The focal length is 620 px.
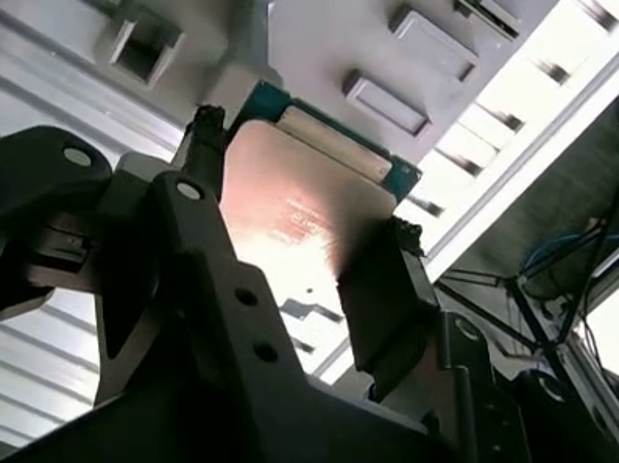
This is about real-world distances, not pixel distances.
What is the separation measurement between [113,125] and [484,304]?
4.125 ft

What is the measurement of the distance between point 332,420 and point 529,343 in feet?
4.090

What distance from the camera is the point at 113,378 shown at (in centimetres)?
9.6

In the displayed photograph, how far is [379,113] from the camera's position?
395mm

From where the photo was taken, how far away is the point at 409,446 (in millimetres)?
85

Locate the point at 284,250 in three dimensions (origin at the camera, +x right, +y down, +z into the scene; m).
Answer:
(-0.006, 0.005, 0.152)

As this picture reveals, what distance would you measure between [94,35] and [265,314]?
1.128 ft

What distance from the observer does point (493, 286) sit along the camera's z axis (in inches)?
56.57

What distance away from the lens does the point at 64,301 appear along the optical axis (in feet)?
1.582

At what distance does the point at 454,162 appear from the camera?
442 millimetres

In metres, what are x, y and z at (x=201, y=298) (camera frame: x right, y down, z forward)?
(-0.014, 0.009, 0.082)

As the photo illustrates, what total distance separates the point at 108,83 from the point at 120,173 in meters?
0.309

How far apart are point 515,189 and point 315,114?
347 mm

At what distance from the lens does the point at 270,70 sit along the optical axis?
25.8 centimetres

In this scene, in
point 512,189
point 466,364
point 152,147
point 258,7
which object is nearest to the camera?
point 466,364

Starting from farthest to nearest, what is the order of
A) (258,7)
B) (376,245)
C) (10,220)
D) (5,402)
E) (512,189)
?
(5,402) > (512,189) > (258,7) > (376,245) > (10,220)

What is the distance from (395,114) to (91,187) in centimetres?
32.1

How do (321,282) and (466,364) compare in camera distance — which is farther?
(321,282)

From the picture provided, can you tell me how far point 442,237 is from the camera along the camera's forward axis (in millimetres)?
473

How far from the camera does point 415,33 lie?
372mm

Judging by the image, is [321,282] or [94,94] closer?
[321,282]

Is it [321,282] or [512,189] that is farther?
[512,189]

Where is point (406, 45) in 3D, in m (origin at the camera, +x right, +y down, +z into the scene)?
(0.058, -0.113, 0.385)
